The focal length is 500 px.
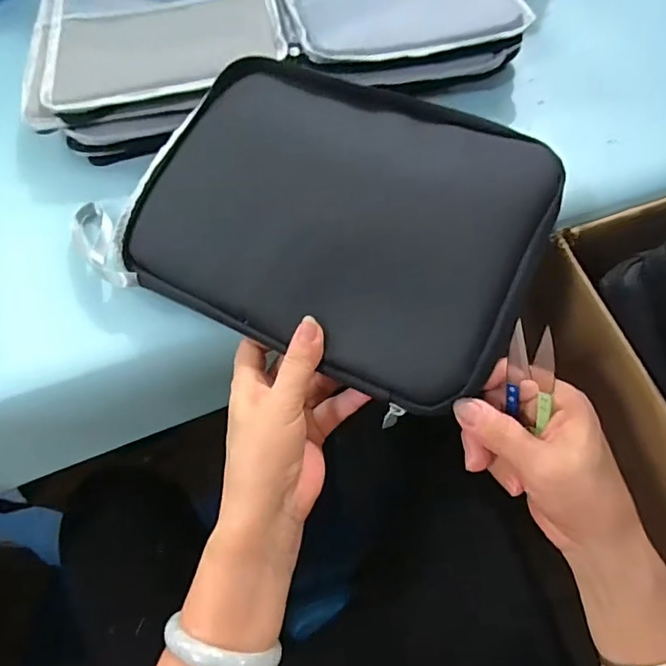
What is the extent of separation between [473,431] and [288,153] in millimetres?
232

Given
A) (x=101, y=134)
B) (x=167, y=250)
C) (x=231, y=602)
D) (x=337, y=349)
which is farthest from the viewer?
(x=101, y=134)

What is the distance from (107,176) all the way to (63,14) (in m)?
0.180

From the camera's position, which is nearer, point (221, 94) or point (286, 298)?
point (286, 298)

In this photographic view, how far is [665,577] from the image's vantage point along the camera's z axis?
277mm

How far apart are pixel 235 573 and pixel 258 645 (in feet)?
0.137

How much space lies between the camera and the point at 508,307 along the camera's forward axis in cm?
30.8

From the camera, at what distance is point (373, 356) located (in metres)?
0.315

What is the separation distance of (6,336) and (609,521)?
42.8cm

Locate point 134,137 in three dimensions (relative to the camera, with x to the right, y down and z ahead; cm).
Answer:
(-18.3, -18.1, 46.0)

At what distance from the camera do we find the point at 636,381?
0.357m

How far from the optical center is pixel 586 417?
28.6cm

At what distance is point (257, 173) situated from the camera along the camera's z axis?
14.11 inches

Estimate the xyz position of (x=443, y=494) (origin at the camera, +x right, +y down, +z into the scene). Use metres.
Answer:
(0.106, 0.155, 0.478)

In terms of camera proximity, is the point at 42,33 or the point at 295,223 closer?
the point at 295,223

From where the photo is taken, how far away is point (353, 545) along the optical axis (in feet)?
1.612

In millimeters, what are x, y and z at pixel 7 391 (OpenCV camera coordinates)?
(-240, 43, 367)

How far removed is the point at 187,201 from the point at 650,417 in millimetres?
363

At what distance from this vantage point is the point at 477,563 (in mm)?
451

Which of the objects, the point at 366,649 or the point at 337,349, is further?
the point at 366,649

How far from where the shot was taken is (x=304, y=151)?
0.364m

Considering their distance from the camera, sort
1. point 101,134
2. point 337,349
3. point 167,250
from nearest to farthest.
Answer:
point 337,349 < point 167,250 < point 101,134

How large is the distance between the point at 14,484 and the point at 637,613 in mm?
468
